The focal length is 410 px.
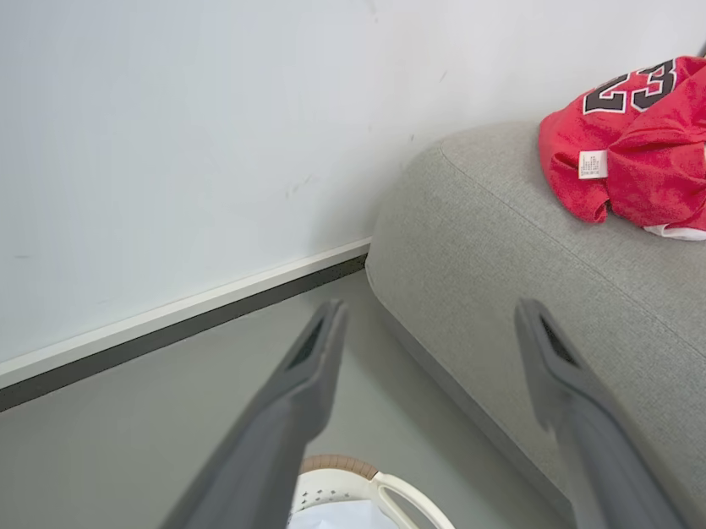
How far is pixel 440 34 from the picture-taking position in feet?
1.78

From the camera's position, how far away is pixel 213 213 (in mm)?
514

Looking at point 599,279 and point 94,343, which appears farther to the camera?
point 94,343

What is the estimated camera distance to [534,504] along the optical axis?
0.49 meters

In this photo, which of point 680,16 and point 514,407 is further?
point 680,16

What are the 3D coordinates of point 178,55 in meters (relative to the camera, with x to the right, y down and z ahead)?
(-0.149, -0.182, 0.387)

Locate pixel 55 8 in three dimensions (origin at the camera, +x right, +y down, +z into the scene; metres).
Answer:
(-0.209, -0.181, 0.321)

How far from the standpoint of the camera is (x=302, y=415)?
0.08 metres

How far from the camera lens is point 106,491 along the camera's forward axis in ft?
1.48

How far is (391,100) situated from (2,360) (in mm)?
534

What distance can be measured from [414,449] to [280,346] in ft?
0.79

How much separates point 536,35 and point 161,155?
59.9 centimetres

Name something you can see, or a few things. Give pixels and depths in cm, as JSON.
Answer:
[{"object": "jersey", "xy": [641, 153], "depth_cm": 35.4}, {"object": "sofa", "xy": [641, 321], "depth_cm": 32.5}, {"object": "basket", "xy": [382, 485], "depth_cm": 35.3}]

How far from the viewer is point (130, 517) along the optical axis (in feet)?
1.43

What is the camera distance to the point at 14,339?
0.46m

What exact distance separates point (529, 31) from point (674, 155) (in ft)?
1.33

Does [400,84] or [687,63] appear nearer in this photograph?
[687,63]

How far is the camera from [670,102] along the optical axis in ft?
1.16
